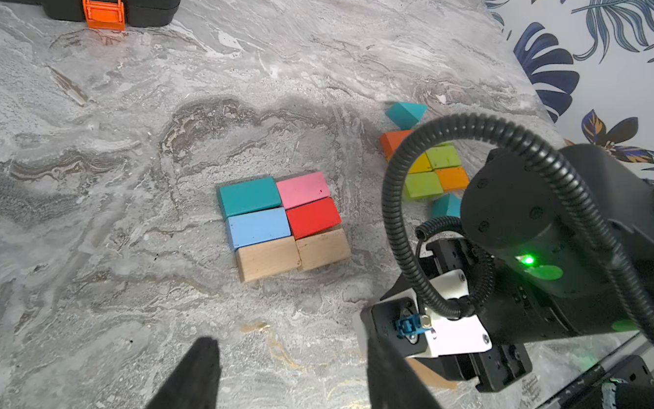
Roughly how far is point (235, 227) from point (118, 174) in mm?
118

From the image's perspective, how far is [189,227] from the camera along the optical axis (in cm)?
30.6

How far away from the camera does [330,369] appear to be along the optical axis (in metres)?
0.328

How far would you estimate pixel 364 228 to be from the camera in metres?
0.398

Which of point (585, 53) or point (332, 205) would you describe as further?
point (585, 53)

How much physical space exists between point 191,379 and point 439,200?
16.32 inches

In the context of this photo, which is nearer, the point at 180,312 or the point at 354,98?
the point at 180,312

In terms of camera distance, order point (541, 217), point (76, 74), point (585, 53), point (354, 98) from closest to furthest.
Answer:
point (541, 217) < point (76, 74) < point (354, 98) < point (585, 53)

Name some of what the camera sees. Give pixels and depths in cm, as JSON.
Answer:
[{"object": "teal triangle", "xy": [405, 114], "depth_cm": 46.7}]

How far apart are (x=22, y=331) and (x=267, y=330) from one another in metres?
0.187

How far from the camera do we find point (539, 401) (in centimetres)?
43.2

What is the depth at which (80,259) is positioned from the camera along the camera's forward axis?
10.11 inches

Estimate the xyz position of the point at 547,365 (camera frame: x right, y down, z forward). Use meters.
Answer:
(0.270, 0.183, 0.458)

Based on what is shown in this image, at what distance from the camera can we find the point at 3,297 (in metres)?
0.228

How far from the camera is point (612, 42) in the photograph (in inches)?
24.96

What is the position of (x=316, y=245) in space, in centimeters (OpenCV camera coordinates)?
(-1.2, 3.8, 34.5)

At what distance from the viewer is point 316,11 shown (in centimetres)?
48.4

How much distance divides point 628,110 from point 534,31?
235mm
